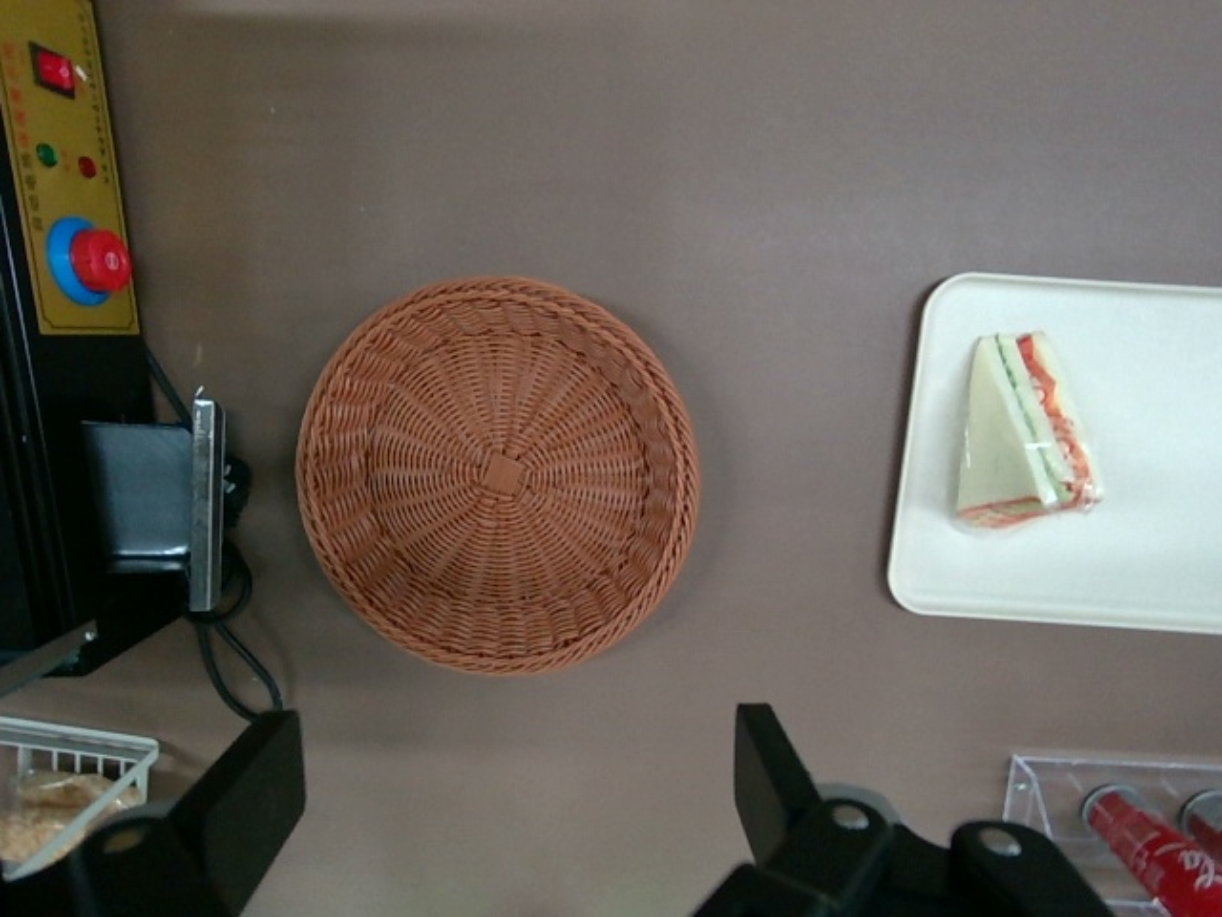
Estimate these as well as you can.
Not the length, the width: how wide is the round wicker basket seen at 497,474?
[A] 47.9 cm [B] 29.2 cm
B

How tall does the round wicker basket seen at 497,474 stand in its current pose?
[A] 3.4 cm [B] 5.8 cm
B

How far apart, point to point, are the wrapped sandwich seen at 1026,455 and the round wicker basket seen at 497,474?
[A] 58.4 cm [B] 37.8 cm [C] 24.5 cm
B

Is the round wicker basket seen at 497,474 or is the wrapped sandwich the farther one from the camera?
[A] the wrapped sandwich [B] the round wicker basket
B

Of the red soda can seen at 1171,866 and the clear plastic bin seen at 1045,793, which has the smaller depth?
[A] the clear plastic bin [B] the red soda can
B

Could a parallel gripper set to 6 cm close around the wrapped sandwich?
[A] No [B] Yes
A

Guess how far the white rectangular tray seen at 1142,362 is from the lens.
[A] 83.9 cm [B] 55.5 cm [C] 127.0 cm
B

